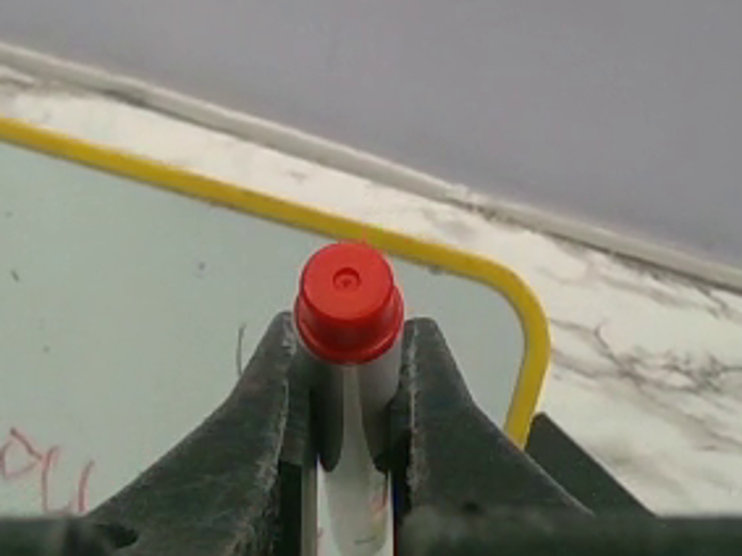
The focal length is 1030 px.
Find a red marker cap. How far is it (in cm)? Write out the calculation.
Pixel: (347, 313)
Edge pixels: (348, 242), (348, 363)
Size in pixels = 363 - 242 = 121 px
Physical size ≈ 1.2 cm
Distance from the camera = focal length · physical size / size in pixels = 1030 · 1.2 / 121 = 10.2 cm
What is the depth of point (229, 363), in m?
0.249
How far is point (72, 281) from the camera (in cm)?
25.7
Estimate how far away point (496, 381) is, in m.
0.239
